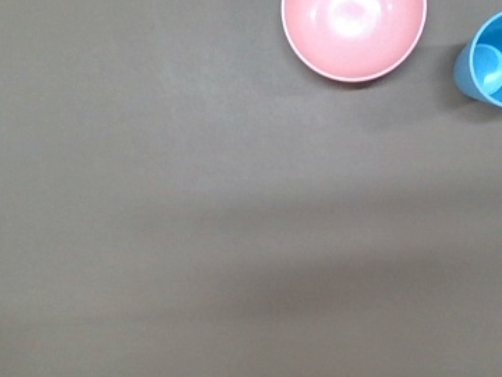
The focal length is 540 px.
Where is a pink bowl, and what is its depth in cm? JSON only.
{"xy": [353, 3], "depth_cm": 54.2}
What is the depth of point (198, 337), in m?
0.609
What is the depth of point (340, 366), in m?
0.606
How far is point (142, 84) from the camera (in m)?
0.575
